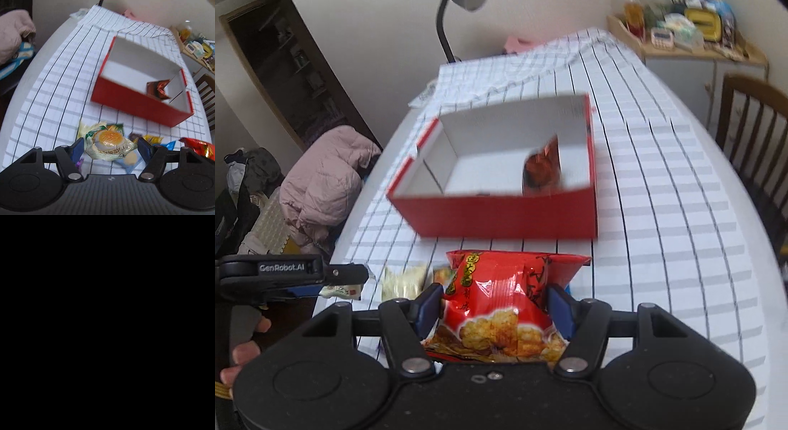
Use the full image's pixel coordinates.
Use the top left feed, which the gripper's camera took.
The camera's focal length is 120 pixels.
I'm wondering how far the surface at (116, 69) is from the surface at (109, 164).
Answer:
~31.5 cm
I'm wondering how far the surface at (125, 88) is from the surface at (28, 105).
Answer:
~25.1 cm
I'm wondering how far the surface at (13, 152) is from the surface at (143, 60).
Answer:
~49.0 cm
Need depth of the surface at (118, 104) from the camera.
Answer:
32.4 cm, roughly.
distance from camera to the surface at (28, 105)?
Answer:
Maybe 28.3 cm.
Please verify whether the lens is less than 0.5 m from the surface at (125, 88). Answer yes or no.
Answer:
yes
